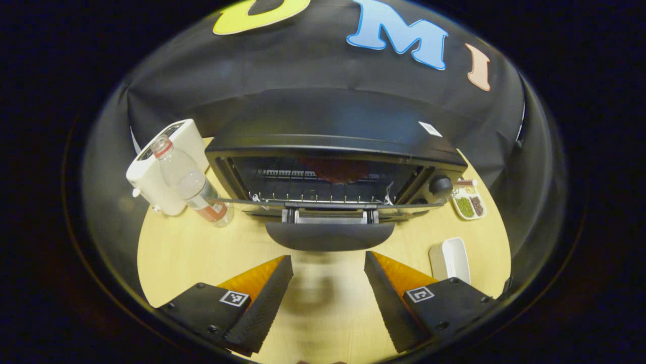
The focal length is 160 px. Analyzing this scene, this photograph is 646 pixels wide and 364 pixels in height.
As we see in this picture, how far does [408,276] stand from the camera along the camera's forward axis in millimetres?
88

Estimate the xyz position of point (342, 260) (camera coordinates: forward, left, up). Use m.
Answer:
(0.236, -0.031, -0.137)

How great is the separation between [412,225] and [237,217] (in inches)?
13.43

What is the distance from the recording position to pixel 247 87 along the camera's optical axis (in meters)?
0.35

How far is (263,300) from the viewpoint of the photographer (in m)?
0.07

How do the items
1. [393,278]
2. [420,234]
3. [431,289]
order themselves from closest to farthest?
[431,289]
[393,278]
[420,234]

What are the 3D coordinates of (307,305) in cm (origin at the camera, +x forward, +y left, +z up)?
(18.1, 2.4, -20.6)

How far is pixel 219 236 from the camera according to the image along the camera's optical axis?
0.793 feet

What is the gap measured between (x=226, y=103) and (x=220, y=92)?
5.3 cm

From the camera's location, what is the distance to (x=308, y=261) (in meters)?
0.23

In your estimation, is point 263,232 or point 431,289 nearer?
point 431,289

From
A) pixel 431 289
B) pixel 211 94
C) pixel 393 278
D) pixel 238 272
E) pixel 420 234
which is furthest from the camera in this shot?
pixel 211 94

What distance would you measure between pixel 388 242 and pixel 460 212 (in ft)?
0.72

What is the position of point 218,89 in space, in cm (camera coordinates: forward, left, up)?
(33.2, 32.7, 33.8)

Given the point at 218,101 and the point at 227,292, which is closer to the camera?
the point at 227,292

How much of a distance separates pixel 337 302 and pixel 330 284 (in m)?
0.04

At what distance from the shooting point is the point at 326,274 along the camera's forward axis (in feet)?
0.72

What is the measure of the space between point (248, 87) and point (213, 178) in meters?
0.31

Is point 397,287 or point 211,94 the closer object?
point 397,287

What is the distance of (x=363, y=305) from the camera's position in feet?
0.59

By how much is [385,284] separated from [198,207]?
9.89 inches

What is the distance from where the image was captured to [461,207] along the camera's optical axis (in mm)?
290

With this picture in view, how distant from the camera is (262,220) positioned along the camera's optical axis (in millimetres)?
273
